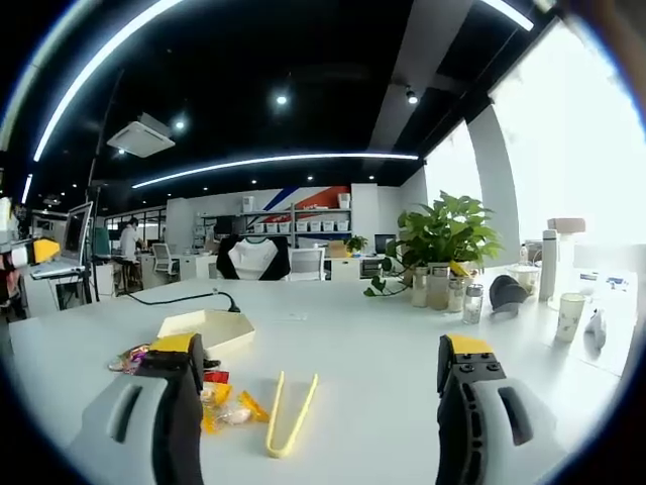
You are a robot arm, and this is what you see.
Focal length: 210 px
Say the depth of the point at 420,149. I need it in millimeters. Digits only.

3642

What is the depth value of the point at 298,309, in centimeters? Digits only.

61.0

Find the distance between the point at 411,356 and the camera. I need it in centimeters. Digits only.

29.9

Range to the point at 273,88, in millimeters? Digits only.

2181

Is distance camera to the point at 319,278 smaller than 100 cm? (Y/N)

N

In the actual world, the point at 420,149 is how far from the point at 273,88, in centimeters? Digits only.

300.4

